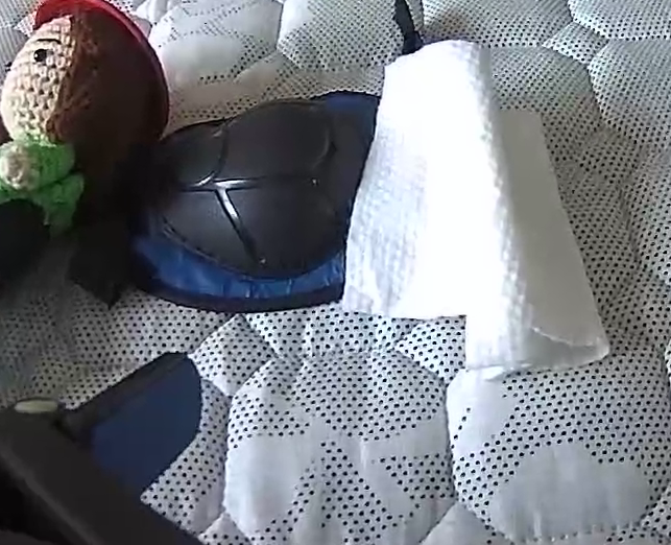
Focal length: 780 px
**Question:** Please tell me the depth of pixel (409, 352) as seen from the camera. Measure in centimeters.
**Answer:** 23.2cm

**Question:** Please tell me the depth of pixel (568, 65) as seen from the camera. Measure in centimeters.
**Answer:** 30.7cm

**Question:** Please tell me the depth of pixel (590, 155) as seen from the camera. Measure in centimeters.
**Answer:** 27.2cm

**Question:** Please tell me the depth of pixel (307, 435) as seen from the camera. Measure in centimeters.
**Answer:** 22.0cm

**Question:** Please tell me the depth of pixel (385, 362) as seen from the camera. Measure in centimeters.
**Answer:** 23.1cm

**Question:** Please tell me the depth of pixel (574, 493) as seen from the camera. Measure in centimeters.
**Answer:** 19.6cm

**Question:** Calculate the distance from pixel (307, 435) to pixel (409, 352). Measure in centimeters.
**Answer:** 4.0cm

